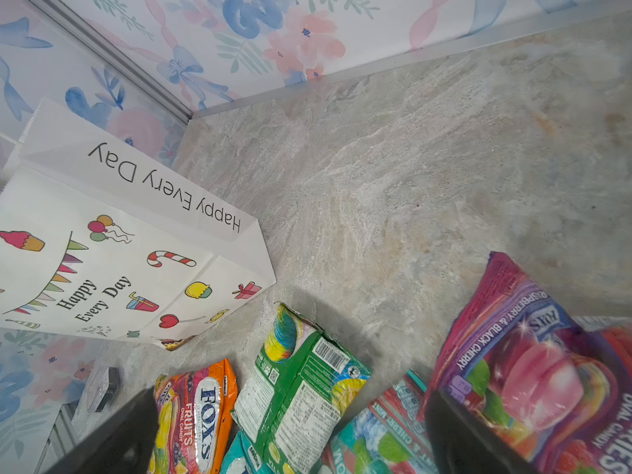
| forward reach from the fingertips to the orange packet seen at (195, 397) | 7.2 in |
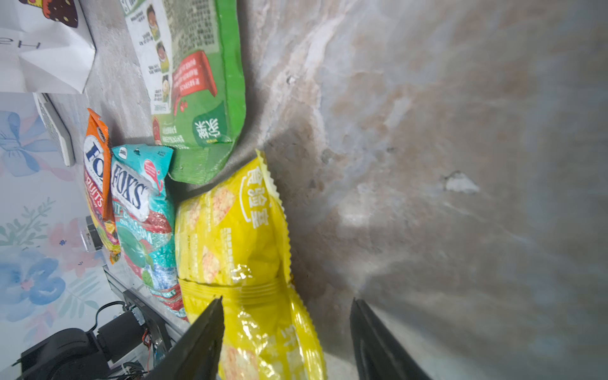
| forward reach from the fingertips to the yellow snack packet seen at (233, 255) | 0.7 in |
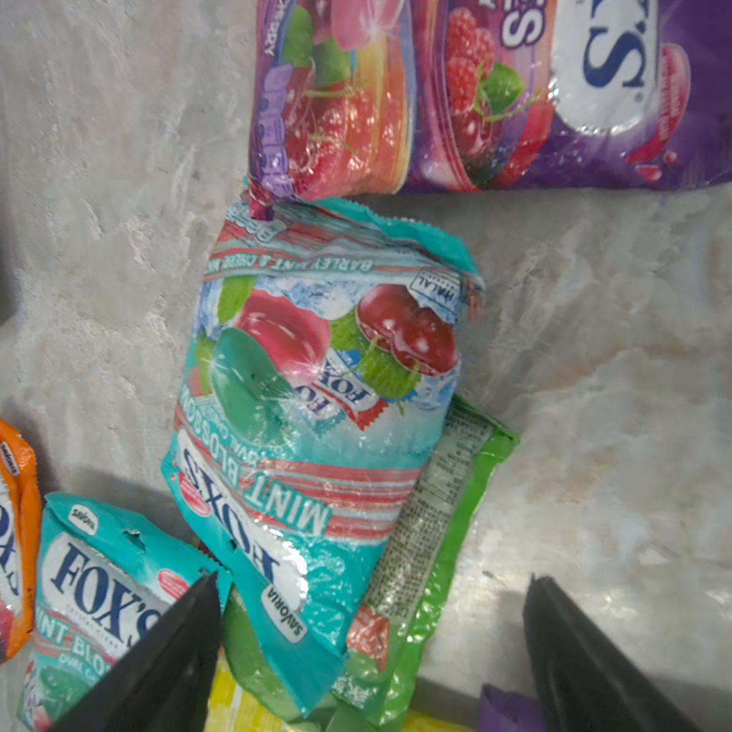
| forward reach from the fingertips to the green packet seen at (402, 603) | 1.6 in |
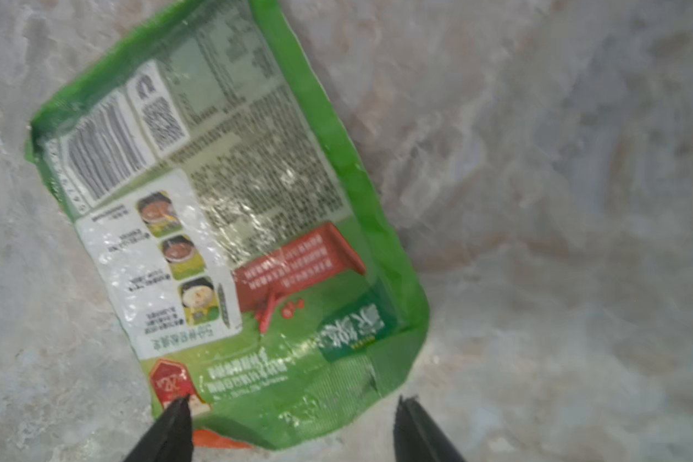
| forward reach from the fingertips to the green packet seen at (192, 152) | 2.5 in |
